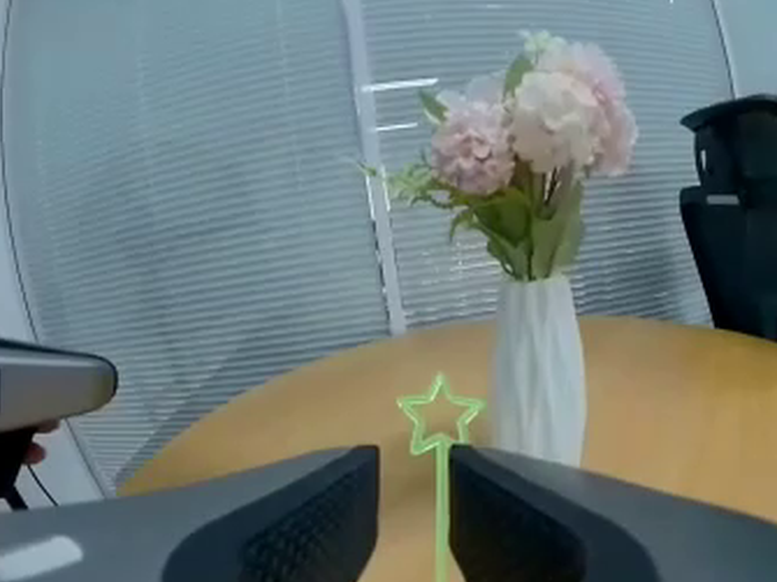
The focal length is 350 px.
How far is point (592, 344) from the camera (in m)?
0.608
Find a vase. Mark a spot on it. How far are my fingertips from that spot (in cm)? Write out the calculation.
Where the fingertips would meet: at (391, 437), depth ≈ 10.7 cm
Vase: at (539, 390), depth ≈ 21.6 cm
Forward = object depth - fingertip depth = 21.6 - 10.7 = 10.9 cm
Right of the fingertips ≈ 8.9 cm
Down from the fingertips ≈ 2.5 cm
Total distance = √(forward² + right² + down²) = √(10.9² + 8.9² + 2.5²) = 14.3 cm
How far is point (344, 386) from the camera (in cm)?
57.6
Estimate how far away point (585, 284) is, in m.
0.840
